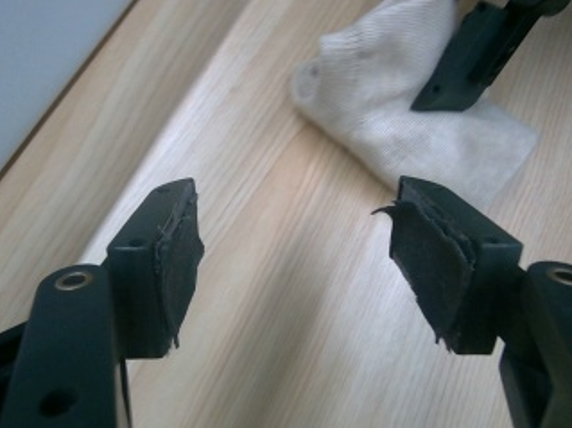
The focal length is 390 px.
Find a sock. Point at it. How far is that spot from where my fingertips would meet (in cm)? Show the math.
Where the fingertips would meet: at (302, 239), depth ≈ 11.4 cm
Sock: at (398, 97), depth ≈ 14.0 cm
Forward = object depth - fingertip depth = 14.0 - 11.4 = 2.6 cm
Right of the fingertips ≈ 3.7 cm
Down from the fingertips ≈ -4.9 cm
Straight-line distance = √(forward² + right² + down²) = √(2.6² + 3.7² + (-4.9)²) = 6.7 cm
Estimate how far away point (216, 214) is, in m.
0.149
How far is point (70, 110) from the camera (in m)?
0.159
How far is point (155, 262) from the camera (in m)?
0.077
